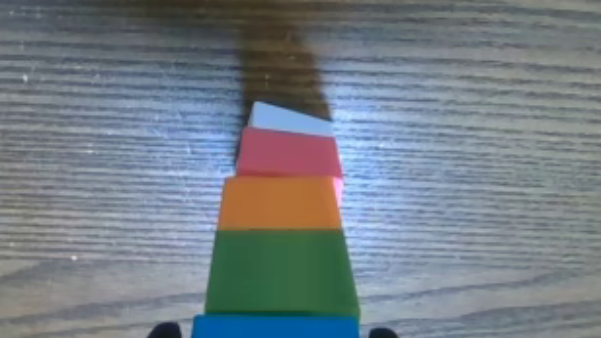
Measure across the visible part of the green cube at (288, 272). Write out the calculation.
Actual span ≈ 2.5 cm
Endpoints: (212, 270), (352, 274)
Apparent span = √((352 - 212)² + (274 - 270)²) = 140 px
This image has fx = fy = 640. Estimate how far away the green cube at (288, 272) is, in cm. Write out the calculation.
Distance from the camera = focal length × actual span / apparent span = 640 × 2.5 / 140 = 11.4 cm
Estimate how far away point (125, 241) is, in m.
0.22
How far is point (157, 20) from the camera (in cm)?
19.0
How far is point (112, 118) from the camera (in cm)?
20.2
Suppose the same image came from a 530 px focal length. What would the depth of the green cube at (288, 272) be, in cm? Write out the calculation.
Distance from the camera = focal length × actual span / apparent span = 530 × 2.5 / 140 = 9.5 cm
